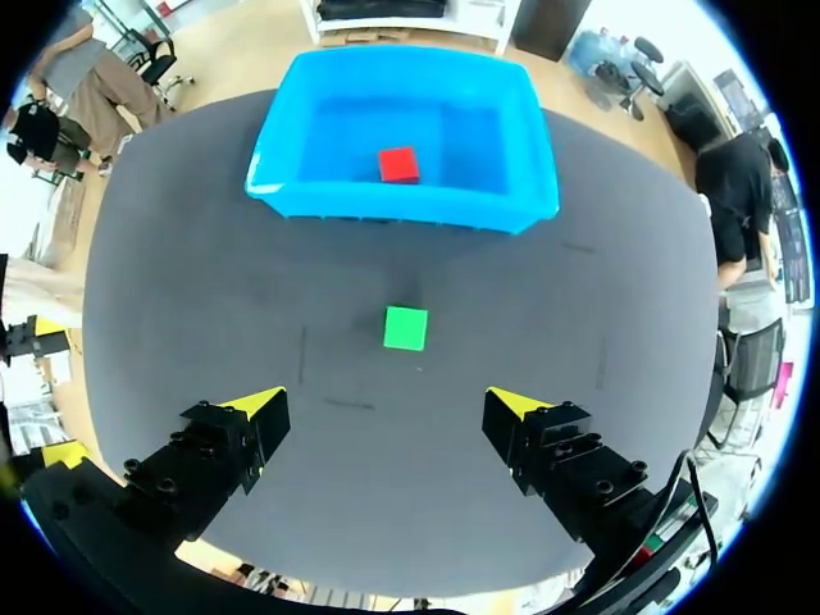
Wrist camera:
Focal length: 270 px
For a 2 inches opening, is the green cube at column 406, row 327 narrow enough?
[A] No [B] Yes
[B] Yes
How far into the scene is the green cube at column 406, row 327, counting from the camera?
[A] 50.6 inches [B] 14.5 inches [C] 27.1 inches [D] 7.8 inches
[D] 7.8 inches
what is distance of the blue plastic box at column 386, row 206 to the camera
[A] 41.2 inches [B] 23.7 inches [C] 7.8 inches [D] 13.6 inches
[C] 7.8 inches
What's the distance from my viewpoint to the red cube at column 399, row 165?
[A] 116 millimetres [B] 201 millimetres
[B] 201 millimetres
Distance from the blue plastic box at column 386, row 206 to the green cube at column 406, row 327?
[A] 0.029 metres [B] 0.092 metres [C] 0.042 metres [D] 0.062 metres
[B] 0.092 metres
